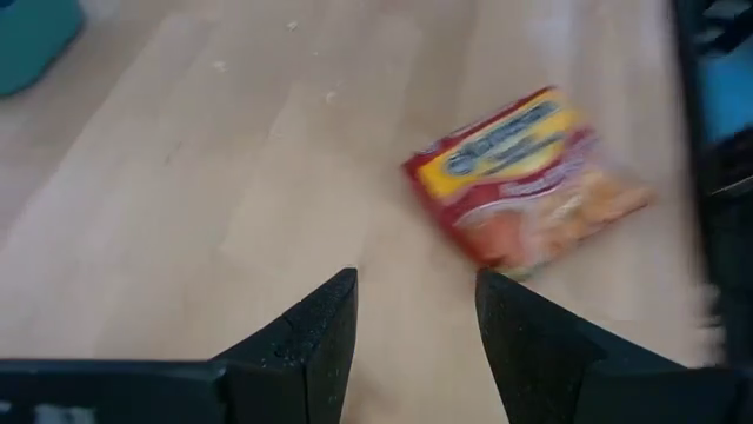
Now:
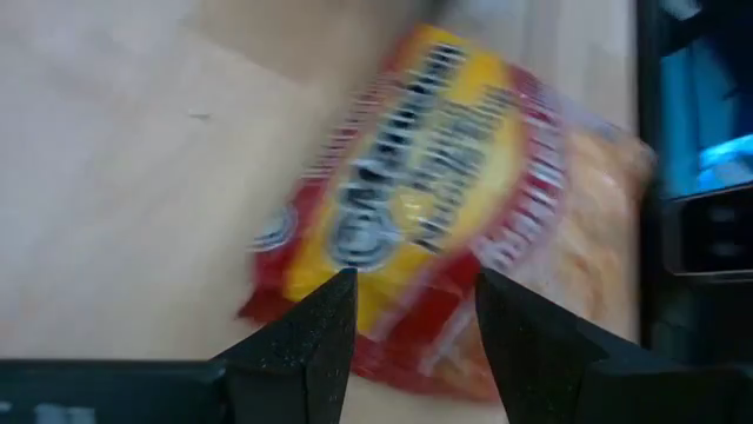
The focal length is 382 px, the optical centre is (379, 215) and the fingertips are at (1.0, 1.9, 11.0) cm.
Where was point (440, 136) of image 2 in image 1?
[516, 146]
